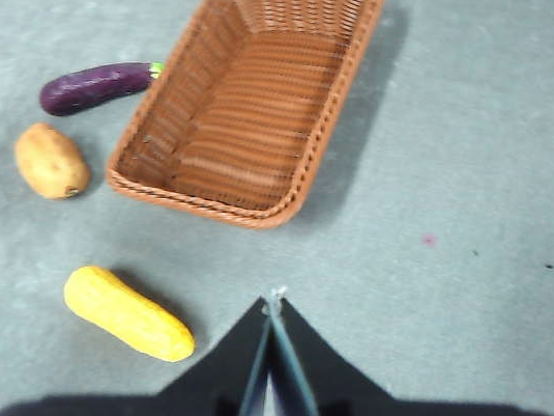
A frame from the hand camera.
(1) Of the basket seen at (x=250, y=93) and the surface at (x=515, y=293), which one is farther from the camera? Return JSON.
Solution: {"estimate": "basket seen at (x=250, y=93)"}
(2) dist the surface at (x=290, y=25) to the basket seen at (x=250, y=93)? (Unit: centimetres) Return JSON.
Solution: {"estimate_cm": 9.6}
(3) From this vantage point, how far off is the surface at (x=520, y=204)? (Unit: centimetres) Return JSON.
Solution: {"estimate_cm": 38.6}
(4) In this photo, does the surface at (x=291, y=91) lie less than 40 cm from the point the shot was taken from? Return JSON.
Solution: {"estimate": false}
